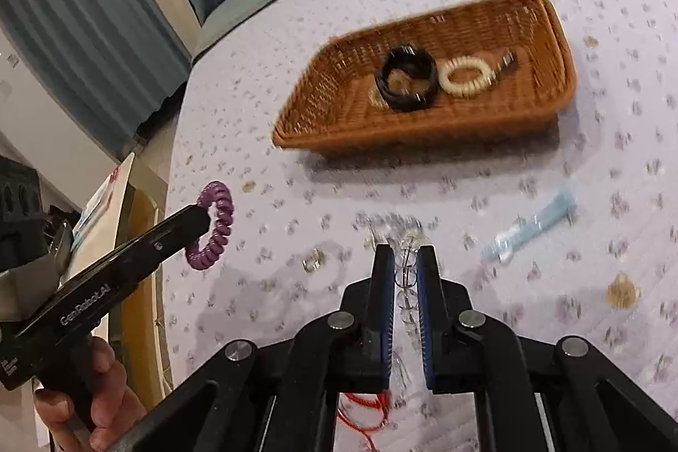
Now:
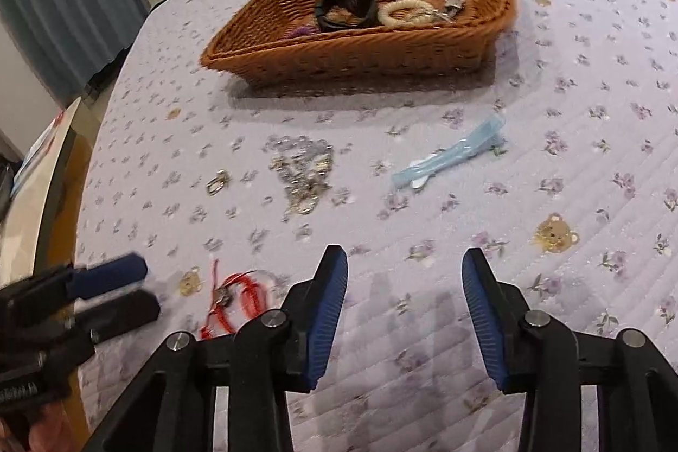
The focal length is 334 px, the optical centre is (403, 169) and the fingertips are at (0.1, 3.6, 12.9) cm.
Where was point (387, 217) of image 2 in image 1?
[480, 288]
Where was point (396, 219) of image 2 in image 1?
[489, 289]
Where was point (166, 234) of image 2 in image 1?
[268, 310]
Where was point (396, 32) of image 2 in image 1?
[468, 112]
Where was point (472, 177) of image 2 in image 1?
[551, 246]
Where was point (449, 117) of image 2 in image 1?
[525, 187]
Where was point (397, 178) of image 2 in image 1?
[485, 252]
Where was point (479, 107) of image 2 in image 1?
[550, 173]
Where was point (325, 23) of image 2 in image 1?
[389, 94]
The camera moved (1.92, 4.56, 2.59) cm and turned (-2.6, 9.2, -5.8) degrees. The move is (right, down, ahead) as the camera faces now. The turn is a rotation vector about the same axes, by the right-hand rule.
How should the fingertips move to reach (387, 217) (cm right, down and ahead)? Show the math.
Match in image 1: (480, 288)
Lens distortion: too large to triangulate
Depth by eye ≈ 19.2 cm
Right of the camera = (x - centre x) × depth / focal length = (387 - 403) × 19.2 / 334 = -0.9 cm
Down from the camera = (y - centre y) × depth / focal length = (217 - 169) × 19.2 / 334 = 2.8 cm
Offset = (right, down, depth) - fingertips = (-0.9, 2.8, 19.2) - (0.1, 3.6, 12.9) = (-1.0, -0.8, 6.3) cm
Between the fingers? no
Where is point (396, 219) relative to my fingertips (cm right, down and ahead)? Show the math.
Match in image 1: (489, 289)
Lens distortion: too large to triangulate
Depth by eye ≈ 19.0 cm
Right of the camera = (x - centre x) × depth / focal length = (396 - 403) × 19.0 / 334 = -0.4 cm
Down from the camera = (y - centre y) × depth / focal length = (219 - 169) × 19.0 / 334 = 2.8 cm
Offset = (right, down, depth) - fingertips = (-0.4, 2.8, 19.0) - (0.1, 3.6, 12.9) = (-0.5, -0.8, 6.1) cm
Between the fingers? no
